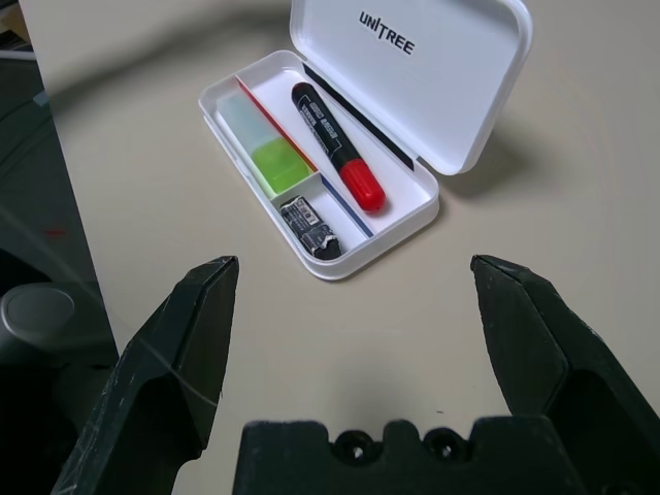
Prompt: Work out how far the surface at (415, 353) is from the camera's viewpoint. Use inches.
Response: 7.5 in.

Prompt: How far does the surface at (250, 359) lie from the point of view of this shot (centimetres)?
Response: Close to 20.5 cm.

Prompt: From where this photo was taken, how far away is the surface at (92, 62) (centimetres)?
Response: That's 39.6 cm.

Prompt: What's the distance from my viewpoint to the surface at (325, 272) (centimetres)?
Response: 21.8 cm from the camera.

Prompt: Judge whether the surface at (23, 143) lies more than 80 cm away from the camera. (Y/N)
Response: Y

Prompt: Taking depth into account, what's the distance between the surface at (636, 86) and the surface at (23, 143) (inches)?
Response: Just about 80.2 in.

